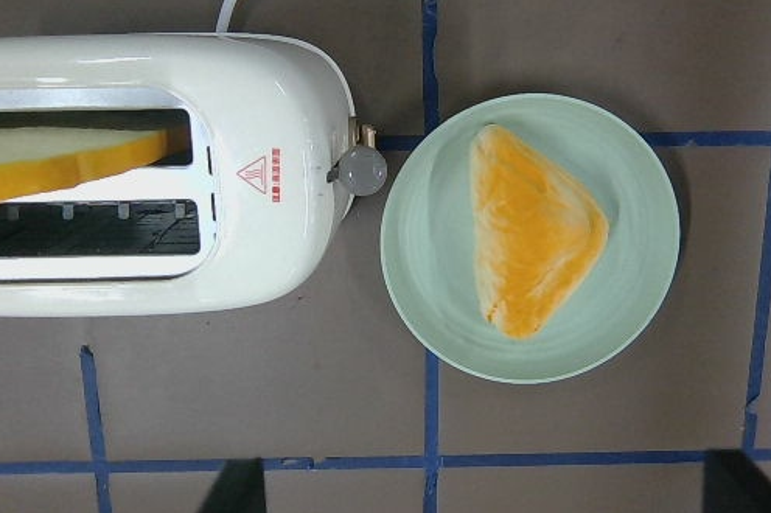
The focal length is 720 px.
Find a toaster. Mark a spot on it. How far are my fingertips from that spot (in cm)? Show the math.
Where the fingertips would meet: at (480, 473), depth ≈ 16.0 cm
Toaster: at (224, 224), depth ≈ 33.2 cm
Ahead = object depth − fingertip depth = 33.2 − 16.0 = 17.2 cm
Right of the fingertips ≈ -10.7 cm
Down from the fingertips ≈ -5.0 cm
Total distance = √(ahead² + right² + down²) = √(17.2² + (-10.7)² + (-5.0)²) = 20.9 cm
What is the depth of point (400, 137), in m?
0.485
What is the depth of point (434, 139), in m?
0.464
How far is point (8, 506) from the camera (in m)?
0.538
